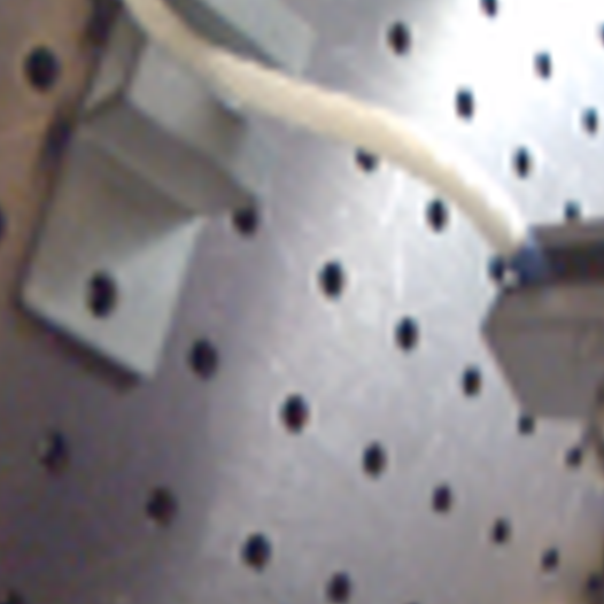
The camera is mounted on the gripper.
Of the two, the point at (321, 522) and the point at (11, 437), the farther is the point at (321, 522).
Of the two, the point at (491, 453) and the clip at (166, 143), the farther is the point at (491, 453).
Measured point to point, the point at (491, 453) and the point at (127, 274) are 0.108 meters apart.
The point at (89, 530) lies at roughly 0.152 meters from the camera.
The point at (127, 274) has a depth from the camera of 0.153 meters.
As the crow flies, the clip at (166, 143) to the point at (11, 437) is 0.050 meters.
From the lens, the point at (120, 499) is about 0.156 meters away.
